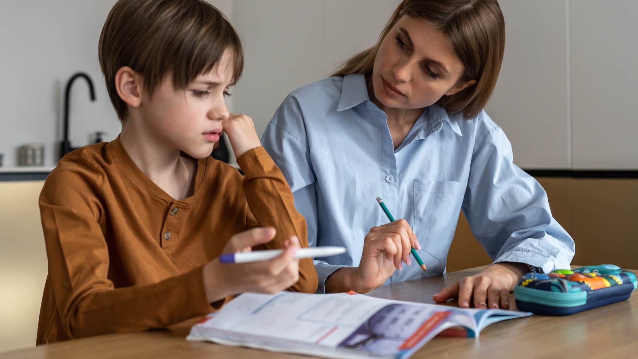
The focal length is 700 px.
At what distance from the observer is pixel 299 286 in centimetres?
116

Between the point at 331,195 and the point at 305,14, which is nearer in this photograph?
the point at 331,195

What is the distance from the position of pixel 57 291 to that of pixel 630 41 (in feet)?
6.30

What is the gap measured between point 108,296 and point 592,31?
75.8 inches

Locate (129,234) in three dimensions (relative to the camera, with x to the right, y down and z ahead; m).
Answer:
(-0.28, 0.08, 1.05)

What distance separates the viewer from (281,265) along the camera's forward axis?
0.75 m

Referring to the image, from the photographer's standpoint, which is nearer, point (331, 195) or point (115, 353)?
point (115, 353)

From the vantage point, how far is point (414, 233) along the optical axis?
153 cm

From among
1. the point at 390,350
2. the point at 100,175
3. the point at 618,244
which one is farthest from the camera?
the point at 618,244

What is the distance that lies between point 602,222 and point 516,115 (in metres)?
0.49

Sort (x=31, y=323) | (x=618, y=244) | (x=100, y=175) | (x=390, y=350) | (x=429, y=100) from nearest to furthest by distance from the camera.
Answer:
(x=390, y=350), (x=100, y=175), (x=429, y=100), (x=618, y=244), (x=31, y=323)

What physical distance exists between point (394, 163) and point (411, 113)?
0.13m

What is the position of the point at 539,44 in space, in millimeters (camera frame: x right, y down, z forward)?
(772, -473, 2423)

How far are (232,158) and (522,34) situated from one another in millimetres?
1696

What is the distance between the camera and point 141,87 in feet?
3.73

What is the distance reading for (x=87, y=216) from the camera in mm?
990

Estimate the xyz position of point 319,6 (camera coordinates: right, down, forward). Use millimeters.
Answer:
(3, -807, 3236)

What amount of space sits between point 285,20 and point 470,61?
2124 mm

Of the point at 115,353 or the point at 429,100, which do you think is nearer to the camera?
the point at 115,353

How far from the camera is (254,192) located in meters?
1.17

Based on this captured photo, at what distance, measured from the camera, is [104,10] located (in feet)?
10.7

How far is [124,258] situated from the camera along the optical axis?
1050 mm

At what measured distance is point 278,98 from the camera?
3432 mm
